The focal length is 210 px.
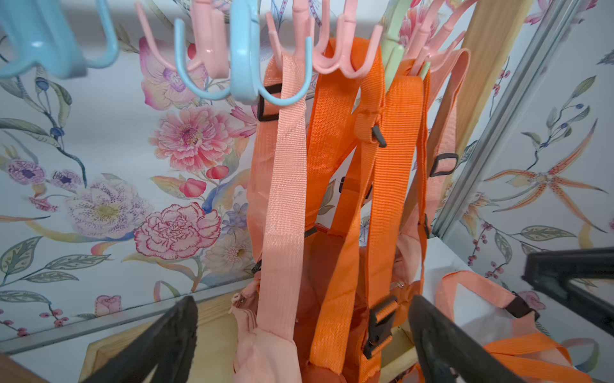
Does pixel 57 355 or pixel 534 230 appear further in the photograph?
pixel 534 230

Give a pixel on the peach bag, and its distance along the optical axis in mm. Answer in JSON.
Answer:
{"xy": [262, 355], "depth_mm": 209}

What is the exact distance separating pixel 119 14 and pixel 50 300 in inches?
19.35

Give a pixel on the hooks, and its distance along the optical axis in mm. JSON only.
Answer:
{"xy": [346, 46], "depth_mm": 156}

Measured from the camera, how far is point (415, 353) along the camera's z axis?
14.93 inches

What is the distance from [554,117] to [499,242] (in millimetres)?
307

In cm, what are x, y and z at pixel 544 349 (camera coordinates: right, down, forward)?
(43.1, 27.4, 38.6)

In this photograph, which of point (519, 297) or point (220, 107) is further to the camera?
point (519, 297)

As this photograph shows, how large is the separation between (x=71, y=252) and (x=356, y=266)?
0.485m

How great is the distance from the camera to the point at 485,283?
1.735ft

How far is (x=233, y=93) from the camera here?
5.05 inches

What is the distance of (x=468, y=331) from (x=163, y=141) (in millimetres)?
693

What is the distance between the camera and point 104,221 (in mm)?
368

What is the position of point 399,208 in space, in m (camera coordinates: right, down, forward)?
(0.095, 0.020, 0.214)

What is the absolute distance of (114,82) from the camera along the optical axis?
279 millimetres

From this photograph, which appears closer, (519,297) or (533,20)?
(533,20)

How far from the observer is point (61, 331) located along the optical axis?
16.71 inches

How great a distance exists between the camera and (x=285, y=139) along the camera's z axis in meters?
0.155

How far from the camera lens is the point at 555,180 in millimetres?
467

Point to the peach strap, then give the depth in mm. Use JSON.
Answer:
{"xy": [282, 185], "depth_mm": 163}
